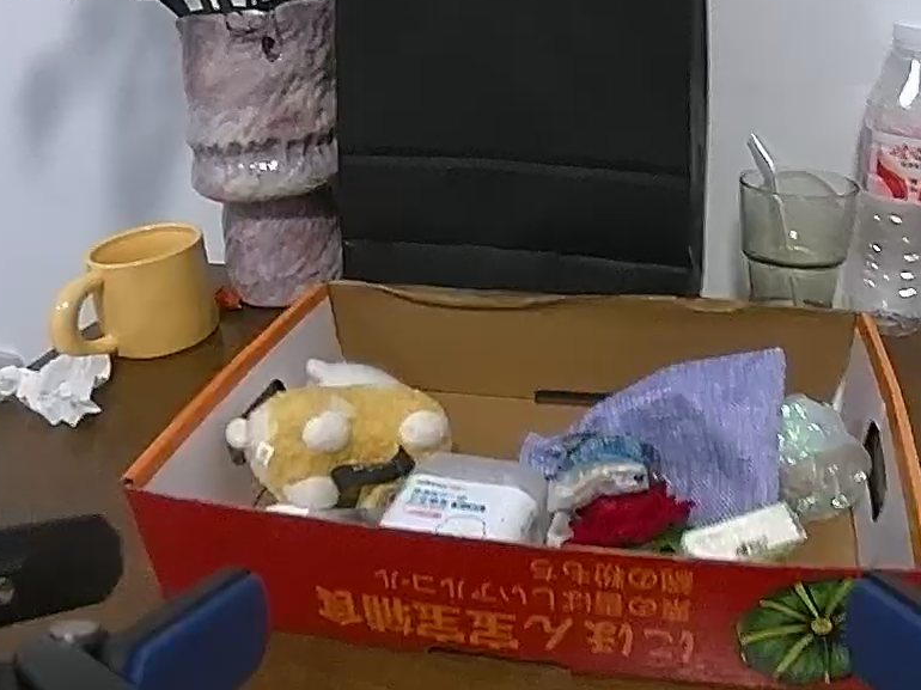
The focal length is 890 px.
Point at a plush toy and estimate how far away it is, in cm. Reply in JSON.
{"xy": [341, 440], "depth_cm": 39.9}
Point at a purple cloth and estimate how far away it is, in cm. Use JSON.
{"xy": [707, 413], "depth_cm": 41.4}
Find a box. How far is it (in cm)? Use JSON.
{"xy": [507, 364], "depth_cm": 53.8}
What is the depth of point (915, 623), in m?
0.109
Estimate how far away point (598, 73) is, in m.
0.543
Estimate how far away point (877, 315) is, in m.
0.632
